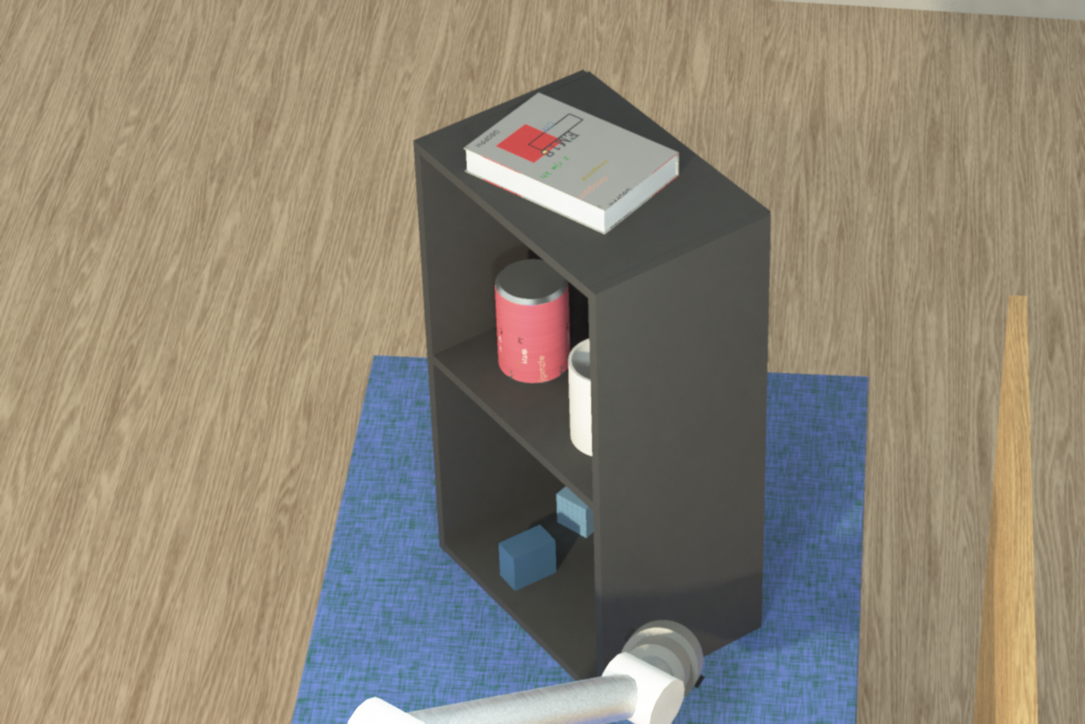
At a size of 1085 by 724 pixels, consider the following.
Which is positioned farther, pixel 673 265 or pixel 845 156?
pixel 845 156

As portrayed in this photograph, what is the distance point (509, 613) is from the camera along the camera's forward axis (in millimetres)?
3388

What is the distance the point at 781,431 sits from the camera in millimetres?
3609

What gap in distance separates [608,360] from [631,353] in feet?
0.089

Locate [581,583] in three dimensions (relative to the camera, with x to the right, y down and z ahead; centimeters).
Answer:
(4.2, 23.7, 340.8)

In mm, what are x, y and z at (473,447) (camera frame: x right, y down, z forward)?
(-74, 91, 3406)

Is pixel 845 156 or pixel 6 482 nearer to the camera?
pixel 6 482

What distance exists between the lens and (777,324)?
4992 millimetres

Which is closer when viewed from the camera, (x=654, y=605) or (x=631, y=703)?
(x=631, y=703)

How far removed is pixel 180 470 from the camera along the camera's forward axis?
15.615 feet

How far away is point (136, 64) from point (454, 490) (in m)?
2.362

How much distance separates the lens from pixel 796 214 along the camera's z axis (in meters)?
5.212

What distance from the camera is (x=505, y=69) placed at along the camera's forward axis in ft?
18.249

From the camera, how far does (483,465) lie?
3431 mm

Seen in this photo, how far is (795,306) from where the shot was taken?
16.488ft

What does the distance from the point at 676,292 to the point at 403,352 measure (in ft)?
6.541

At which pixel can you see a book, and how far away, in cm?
[571,162], 305.0 cm

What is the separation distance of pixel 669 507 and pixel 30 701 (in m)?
1.519
